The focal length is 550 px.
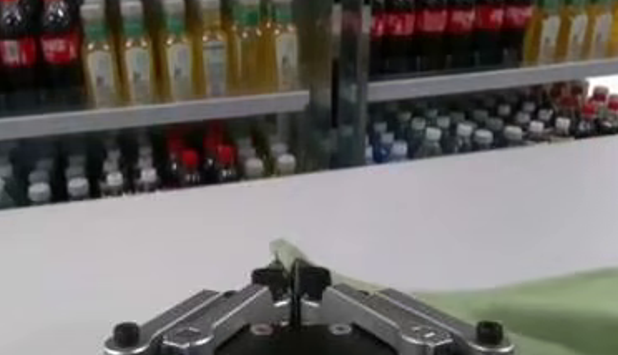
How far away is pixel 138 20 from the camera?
0.968 metres

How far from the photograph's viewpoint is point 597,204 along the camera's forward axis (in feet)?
1.799

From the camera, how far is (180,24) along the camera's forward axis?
99.9cm

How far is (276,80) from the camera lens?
1.096 meters

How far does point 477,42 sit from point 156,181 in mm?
757

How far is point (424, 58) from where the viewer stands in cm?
120.4

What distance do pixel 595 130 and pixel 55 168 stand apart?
4.143ft

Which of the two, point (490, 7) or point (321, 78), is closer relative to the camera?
point (321, 78)

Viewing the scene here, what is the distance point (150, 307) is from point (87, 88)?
0.726m

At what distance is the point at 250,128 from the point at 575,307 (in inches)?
39.02

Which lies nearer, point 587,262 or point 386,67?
point 587,262

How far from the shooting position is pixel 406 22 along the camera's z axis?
114.6 cm

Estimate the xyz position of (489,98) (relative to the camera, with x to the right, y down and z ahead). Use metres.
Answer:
(0.477, -0.213, 1.505)

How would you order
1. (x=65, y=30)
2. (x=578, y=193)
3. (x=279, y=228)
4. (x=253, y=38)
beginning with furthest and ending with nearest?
(x=253, y=38), (x=65, y=30), (x=578, y=193), (x=279, y=228)

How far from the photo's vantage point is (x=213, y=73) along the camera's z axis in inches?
41.12

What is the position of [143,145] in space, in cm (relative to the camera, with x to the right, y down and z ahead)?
(-37.0, -7.2, 119.1)

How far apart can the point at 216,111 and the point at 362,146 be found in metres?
0.298

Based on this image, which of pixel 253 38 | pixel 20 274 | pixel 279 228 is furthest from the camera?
pixel 253 38

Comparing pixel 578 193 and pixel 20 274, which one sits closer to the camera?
pixel 20 274

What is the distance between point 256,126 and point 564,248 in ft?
2.972

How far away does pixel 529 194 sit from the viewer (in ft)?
1.841

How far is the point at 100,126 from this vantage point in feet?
3.243

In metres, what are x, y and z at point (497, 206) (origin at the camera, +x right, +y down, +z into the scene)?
(0.176, 0.026, 0.538)
